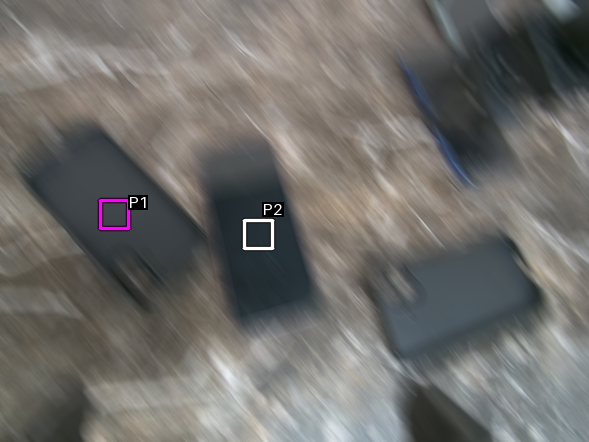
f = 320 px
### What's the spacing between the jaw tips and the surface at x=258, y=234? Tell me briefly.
Roughly 0.168 m.

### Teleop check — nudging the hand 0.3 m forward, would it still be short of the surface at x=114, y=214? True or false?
false

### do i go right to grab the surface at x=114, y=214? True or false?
false

